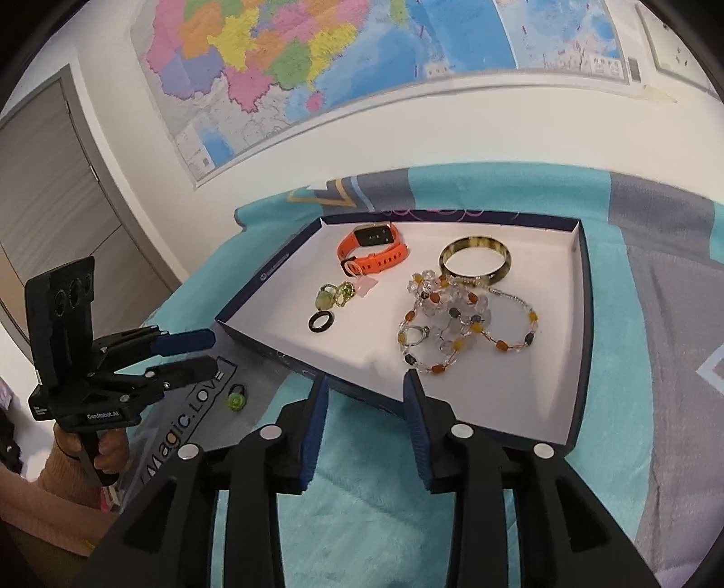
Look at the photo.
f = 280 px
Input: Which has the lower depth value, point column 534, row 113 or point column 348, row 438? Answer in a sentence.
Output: Point column 348, row 438 is in front.
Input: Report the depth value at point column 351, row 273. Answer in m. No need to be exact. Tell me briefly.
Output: Roughly 0.26 m from the viewpoint.
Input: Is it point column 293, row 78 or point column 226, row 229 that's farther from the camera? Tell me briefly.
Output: Probably point column 226, row 229.
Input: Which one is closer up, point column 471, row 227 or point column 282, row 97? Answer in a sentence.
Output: Point column 471, row 227 is closer.
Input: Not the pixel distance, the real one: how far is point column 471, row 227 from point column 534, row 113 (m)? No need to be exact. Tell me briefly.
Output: About 0.16 m.
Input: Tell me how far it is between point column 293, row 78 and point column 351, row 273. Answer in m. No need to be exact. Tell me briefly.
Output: approx 0.32 m
